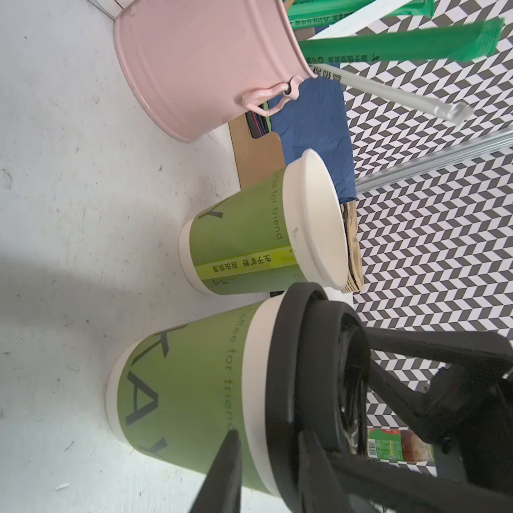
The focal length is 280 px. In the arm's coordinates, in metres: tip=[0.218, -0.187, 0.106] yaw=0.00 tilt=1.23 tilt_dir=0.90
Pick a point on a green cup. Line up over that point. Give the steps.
Green cup: pixel (190, 390)
Going straight down, the gripper lands at: (82, 423)
Gap right in the image: about 0.009 m
Gap up in the image: about 0.014 m
Image right, in the arm's axes = (cos(yaw), sin(yaw)) = (cos(0.00), sin(0.00)) = (1.000, 0.000)
Image up, in the arm's axes = (-sin(yaw), cos(yaw)) = (0.000, 1.000)
Move = gap right * image right + gap up * image up = 0.009 * (1.000, 0.000) + 0.014 * (0.000, 1.000) = (0.009, 0.014) m
New position = tip + move = (0.218, -0.187) + (0.009, 0.014) = (0.227, -0.173) m
Length of the move = sqrt(0.009^2 + 0.014^2) = 0.017 m
Already lined up (within 0.02 m)? 0.017 < 0.02, so yes
